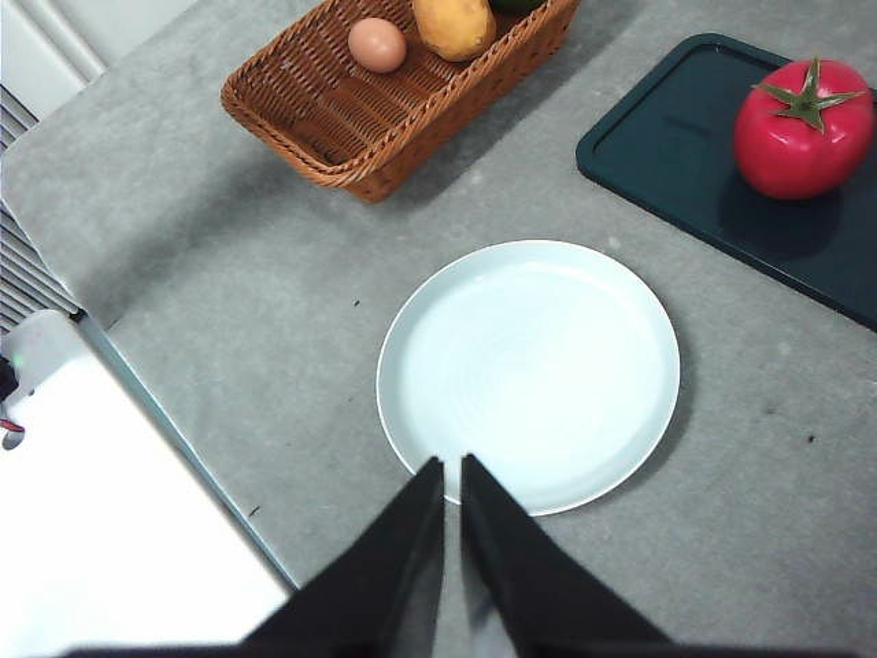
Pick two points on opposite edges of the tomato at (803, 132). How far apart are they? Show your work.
True size ≈ 8.1 cm
Edges: (803, 61), (803, 198)
Apparent size = 198 - 61 = 137 px
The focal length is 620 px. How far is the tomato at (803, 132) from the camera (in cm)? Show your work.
Depth = focal length × true size / apparent size = 620 × 8.1 / 137 = 36.7 cm
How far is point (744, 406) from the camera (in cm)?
35.0
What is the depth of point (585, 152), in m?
0.460
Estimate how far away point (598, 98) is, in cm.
49.4
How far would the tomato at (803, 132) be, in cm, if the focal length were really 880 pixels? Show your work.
Depth = focal length × true size / apparent size = 880 × 8.1 / 137 = 52.0 cm
